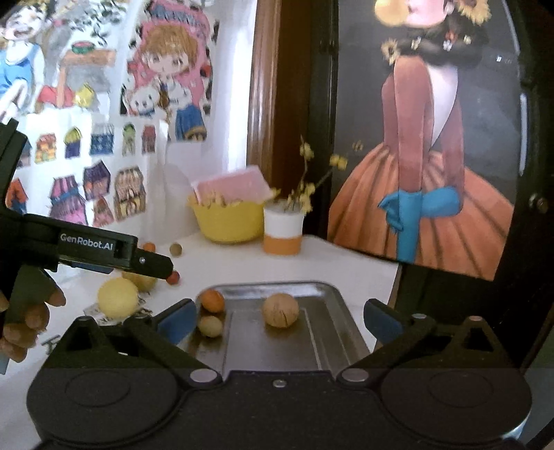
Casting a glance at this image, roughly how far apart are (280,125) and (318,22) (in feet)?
1.488

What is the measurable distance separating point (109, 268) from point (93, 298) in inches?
11.13

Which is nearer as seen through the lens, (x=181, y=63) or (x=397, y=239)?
(x=181, y=63)

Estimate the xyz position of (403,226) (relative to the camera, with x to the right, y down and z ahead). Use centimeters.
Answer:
(37.7, -3.8, 72.3)

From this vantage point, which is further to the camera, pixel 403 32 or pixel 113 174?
pixel 403 32

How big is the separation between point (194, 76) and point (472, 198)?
2.683ft

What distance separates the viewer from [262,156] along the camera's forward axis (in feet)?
2.113

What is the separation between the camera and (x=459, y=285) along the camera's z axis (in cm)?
67.3

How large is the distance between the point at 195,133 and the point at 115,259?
534 millimetres

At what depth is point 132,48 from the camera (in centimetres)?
34.9

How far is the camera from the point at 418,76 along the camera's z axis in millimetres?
566

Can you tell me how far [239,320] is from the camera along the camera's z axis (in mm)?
327

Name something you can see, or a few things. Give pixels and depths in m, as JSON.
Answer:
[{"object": "round yellow fruit", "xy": [118, 297], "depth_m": 0.291}, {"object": "shiny metal tray", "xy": [331, 294], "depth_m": 0.362}]

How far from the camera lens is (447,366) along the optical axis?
5.1cm

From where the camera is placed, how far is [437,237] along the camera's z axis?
67.6cm

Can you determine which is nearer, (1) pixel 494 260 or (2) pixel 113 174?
(2) pixel 113 174

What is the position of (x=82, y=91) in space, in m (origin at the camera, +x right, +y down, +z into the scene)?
(-0.347, -0.260, 0.297)

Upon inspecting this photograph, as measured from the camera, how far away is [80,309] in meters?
0.294
